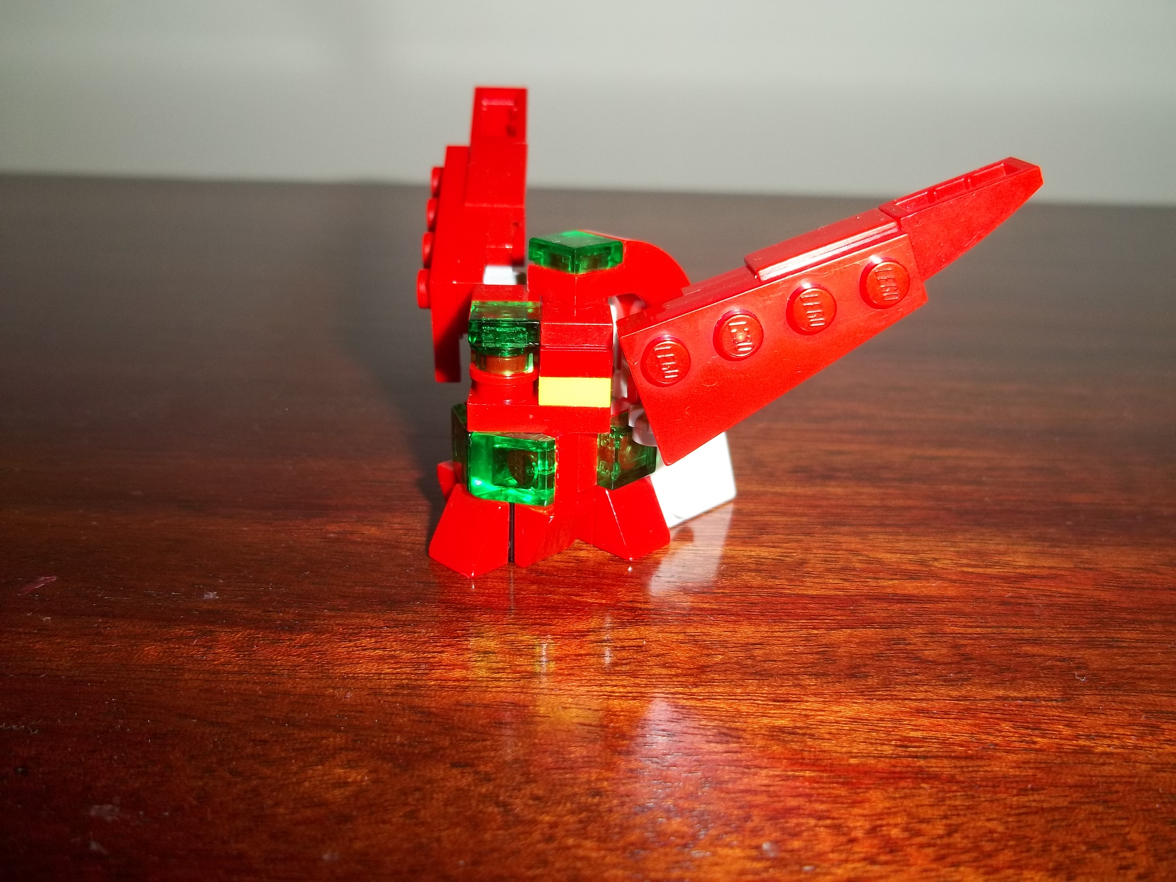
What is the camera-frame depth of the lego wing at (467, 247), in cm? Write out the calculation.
Edges: (495, 86), (455, 382)
Physical span across the view ~ 4.1 cm
Apparent span = sqrt((495 - 455)**2 + (382 - 86)**2) = 299 px
Focal length ~ 1220 px
Distance = focal length * physical span / apparent span = 1220 * 4.1 / 299 = 16.7 cm
